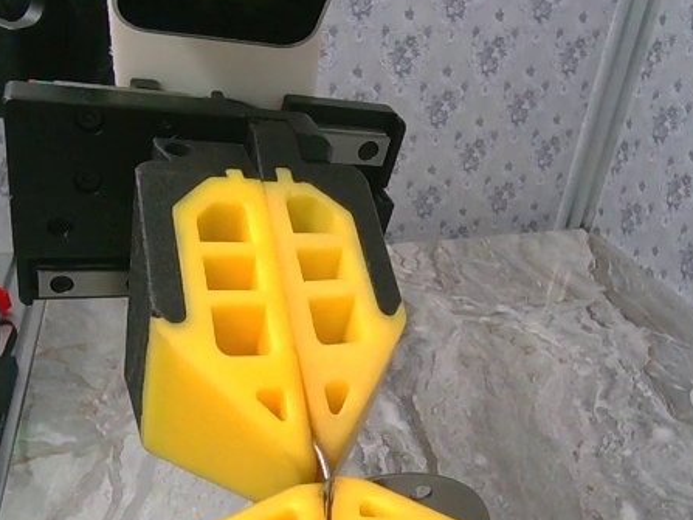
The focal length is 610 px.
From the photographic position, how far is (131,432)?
484 mm

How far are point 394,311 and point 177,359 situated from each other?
45 mm

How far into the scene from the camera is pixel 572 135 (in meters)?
0.86

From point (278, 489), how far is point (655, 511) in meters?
0.46

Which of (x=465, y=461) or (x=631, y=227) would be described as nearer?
(x=465, y=461)

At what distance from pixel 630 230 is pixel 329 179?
803 mm

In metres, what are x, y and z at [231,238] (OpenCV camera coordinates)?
(-0.024, -0.005, 0.128)

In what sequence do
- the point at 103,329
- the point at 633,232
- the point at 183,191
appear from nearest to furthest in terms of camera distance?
the point at 183,191
the point at 103,329
the point at 633,232

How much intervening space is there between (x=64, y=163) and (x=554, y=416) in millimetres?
501

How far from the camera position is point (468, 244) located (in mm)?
813

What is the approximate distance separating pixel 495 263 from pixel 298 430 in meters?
0.70

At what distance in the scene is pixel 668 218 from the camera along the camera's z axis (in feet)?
2.55

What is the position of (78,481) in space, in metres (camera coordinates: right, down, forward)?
(-0.202, 0.167, 0.438)

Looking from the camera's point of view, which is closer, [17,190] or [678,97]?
[17,190]

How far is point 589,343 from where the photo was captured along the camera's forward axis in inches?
25.19

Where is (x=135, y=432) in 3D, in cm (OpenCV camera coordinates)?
(-17.4, 14.2, 48.5)

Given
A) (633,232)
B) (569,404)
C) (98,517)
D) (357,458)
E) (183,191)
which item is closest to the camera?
(183,191)

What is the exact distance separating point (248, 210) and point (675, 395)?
577mm

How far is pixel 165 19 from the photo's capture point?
13.2 cm

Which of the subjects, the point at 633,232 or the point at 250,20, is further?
the point at 633,232

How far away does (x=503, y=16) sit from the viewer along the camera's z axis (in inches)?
29.55

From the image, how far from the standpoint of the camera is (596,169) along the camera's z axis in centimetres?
87.8

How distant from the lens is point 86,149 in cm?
13.6
